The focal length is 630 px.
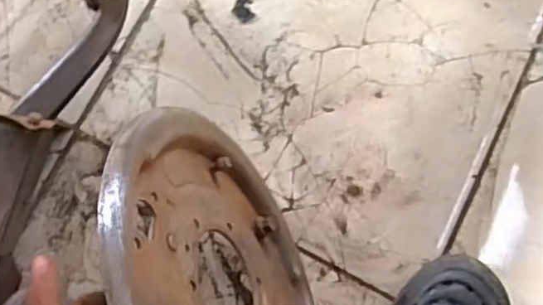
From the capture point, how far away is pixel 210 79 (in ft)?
2.241

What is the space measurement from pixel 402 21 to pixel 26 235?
0.466 metres

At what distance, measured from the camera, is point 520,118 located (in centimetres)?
71.3

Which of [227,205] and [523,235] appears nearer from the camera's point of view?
[227,205]

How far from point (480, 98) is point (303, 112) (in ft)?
0.629

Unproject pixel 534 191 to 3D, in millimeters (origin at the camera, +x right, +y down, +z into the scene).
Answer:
(271, 40, 699)

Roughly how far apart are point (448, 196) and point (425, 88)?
0.118 meters

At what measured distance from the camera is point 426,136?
2.285 ft

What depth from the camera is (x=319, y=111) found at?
0.690m

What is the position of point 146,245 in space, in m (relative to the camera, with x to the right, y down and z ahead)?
(-0.087, 0.064, 0.431)

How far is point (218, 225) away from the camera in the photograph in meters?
0.539

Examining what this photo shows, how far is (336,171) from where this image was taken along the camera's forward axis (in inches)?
26.80

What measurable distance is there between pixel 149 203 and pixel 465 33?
0.434 metres

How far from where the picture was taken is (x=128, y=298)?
0.382m

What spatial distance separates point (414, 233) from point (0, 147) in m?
0.425

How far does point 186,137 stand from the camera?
0.529m

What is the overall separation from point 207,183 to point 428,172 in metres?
0.256

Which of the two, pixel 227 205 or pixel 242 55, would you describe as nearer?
pixel 227 205

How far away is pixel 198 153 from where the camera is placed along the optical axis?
558mm

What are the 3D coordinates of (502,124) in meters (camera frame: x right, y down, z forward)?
(0.245, -0.031, 0.711)
